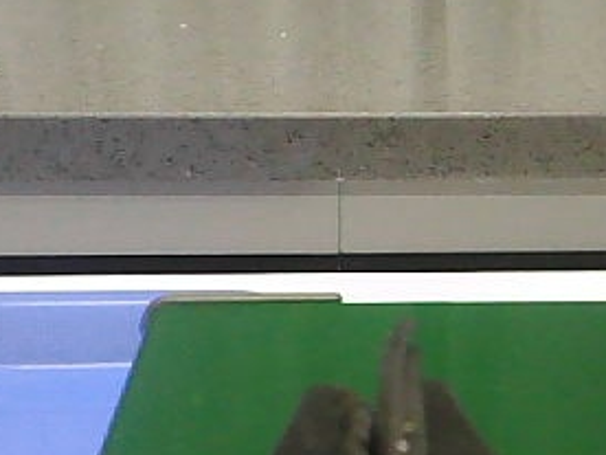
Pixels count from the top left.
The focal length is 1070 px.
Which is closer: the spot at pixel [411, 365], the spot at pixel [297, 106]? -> The spot at pixel [411, 365]
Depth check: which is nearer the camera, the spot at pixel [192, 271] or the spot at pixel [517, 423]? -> The spot at pixel [517, 423]
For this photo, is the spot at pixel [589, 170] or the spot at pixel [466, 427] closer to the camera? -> The spot at pixel [466, 427]
